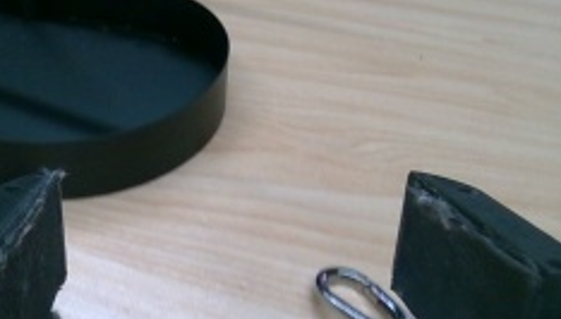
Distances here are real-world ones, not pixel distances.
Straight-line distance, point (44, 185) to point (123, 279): 9.9 cm.
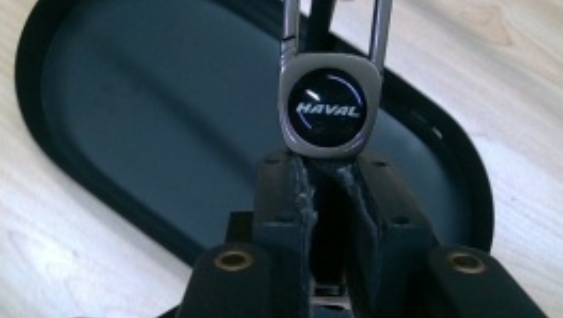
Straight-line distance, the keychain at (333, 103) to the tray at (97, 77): 24.3 cm.
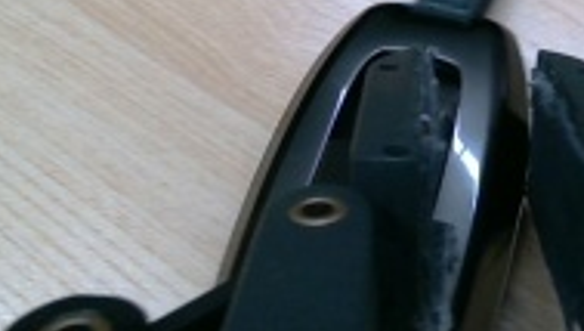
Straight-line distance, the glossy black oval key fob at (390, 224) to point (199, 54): 7.6 cm.
